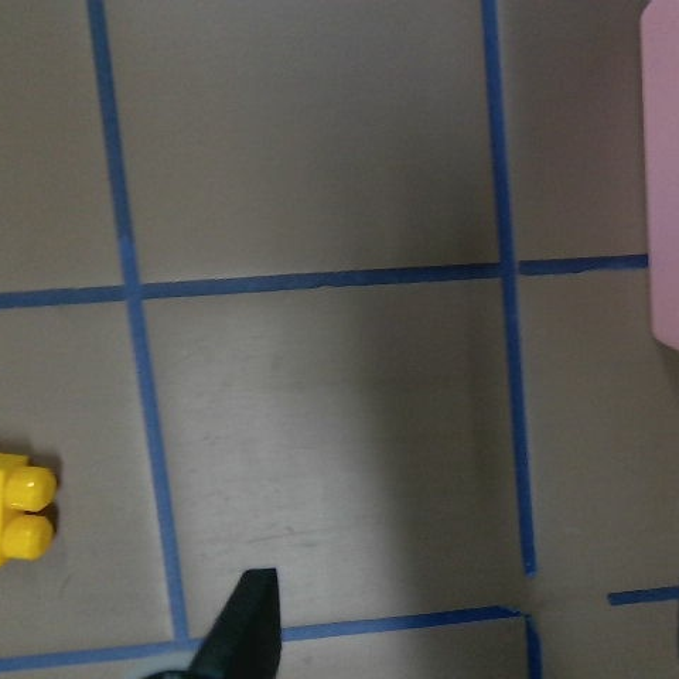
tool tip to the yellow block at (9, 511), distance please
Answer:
That's about 36.3 cm.
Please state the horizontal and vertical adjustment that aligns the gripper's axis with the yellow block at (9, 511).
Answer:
Move the gripper 27.2 cm to the left and 7.2 cm down.
